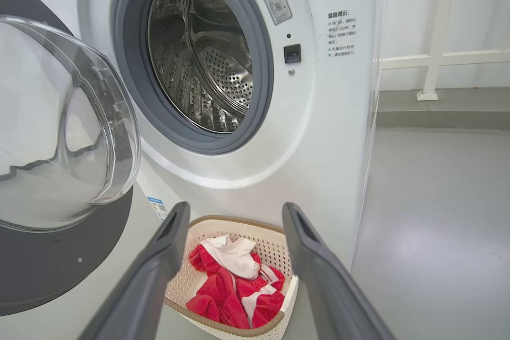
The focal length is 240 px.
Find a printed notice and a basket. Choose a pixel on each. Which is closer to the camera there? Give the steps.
Printed notice: pixel (341, 20), depth ≈ 24.8 cm
Basket: pixel (210, 226), depth ≈ 57.5 cm
Comparison: 24.8 < 57.5
Answer: printed notice
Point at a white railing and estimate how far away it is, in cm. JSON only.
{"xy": [436, 58], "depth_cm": 84.8}
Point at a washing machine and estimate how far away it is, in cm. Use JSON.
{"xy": [250, 155], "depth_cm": 44.8}
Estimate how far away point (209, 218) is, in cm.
57.2
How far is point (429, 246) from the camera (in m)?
0.518
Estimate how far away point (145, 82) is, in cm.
50.5
